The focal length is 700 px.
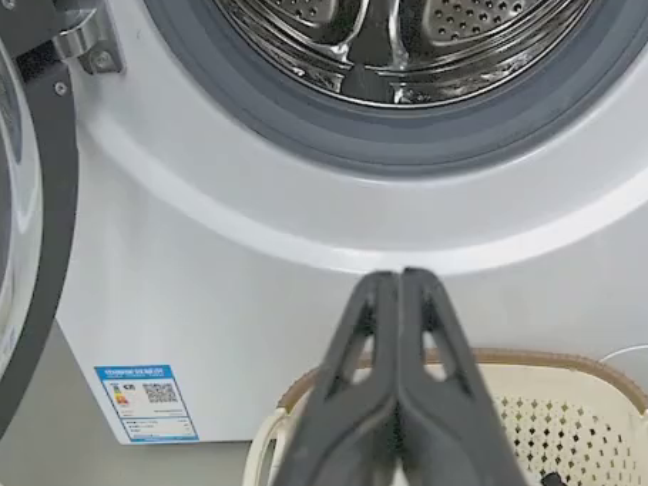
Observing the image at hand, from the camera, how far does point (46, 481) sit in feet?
2.38

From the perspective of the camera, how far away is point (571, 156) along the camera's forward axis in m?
0.48

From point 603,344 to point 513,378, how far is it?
0.08 metres

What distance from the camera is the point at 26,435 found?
0.78 metres

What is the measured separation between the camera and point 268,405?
2.122 feet

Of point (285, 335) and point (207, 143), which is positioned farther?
point (285, 335)

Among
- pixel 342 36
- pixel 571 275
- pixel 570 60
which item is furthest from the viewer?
pixel 342 36

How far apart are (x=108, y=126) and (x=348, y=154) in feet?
0.54

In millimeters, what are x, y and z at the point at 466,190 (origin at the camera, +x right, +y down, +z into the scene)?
(105, -38, 504)

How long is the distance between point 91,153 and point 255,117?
115 mm

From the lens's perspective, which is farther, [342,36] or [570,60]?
[342,36]

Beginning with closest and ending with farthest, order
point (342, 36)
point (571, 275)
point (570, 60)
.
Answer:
point (570, 60) → point (571, 275) → point (342, 36)

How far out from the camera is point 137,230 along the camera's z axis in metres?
0.54

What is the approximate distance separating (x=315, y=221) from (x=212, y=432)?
0.868ft

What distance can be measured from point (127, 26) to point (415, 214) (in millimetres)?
233

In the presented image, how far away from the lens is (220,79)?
47.5cm

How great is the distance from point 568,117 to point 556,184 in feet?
0.17

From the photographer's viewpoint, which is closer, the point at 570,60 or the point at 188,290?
the point at 570,60

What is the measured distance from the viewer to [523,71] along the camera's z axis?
18.31 inches

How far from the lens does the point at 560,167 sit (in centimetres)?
48.3

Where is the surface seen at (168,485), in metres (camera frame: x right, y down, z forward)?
(-0.150, 0.237, 0.695)

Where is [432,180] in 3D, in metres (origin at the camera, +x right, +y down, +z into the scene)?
(0.079, -0.046, 0.504)

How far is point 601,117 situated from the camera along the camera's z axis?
458 millimetres
